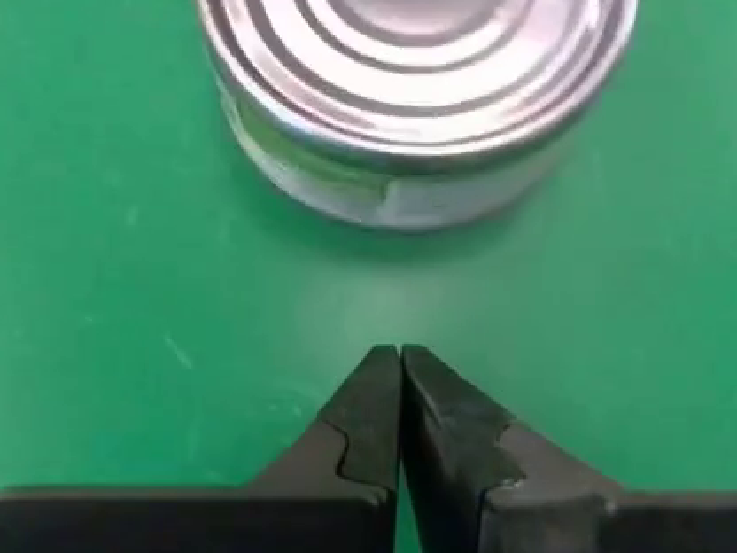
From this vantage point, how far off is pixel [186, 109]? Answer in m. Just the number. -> 0.13
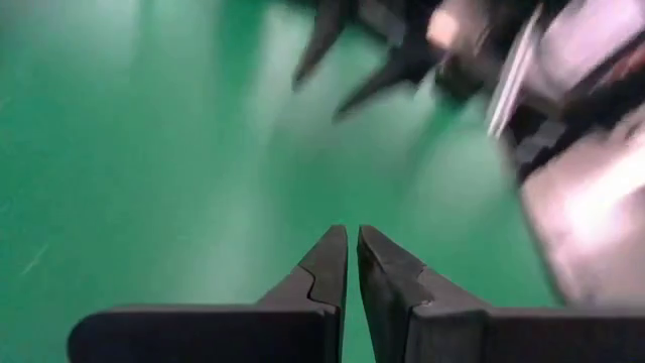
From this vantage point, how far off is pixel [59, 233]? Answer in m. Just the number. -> 0.17
